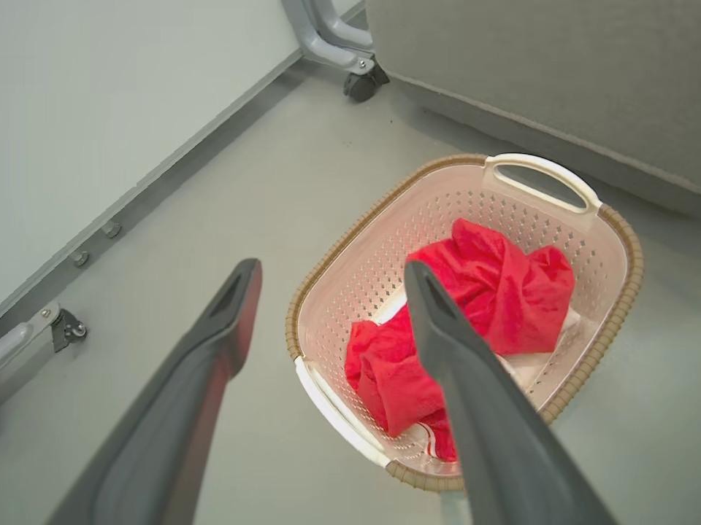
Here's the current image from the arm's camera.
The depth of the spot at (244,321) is 3 inches.
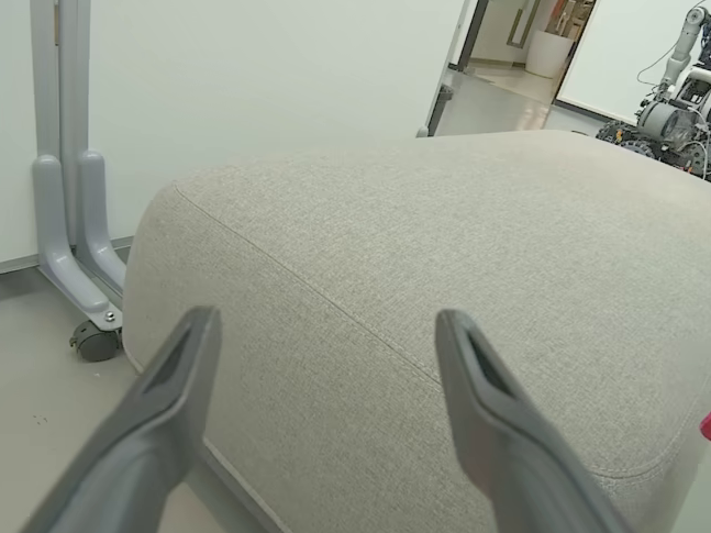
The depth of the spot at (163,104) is 33 inches.
